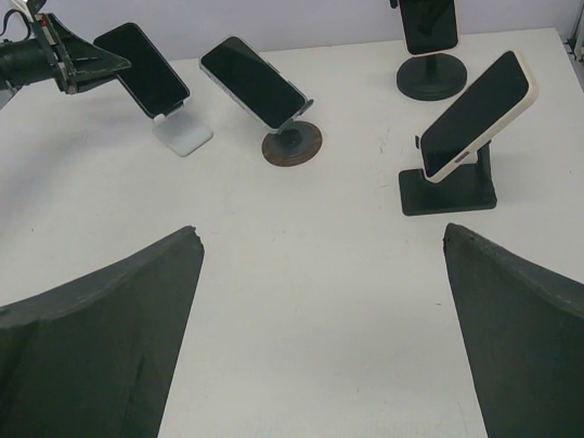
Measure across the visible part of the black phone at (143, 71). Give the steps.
Real span ≈ 14.9 cm
Opposite edges: (111, 31), (174, 109)
Span in pixels = √((174 - 111)² + (109 - 31)²) = 100 px
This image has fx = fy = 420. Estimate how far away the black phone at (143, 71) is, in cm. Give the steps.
Depth = focal length × real span / span in pixels = 420 × 14.9 / 100 = 62.6 cm
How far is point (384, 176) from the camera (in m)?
0.574
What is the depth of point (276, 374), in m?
0.427
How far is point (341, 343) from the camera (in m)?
0.437
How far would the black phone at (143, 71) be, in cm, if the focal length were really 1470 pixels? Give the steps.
Depth = focal length × real span / span in pixels = 1470 × 14.9 / 100 = 219.0 cm
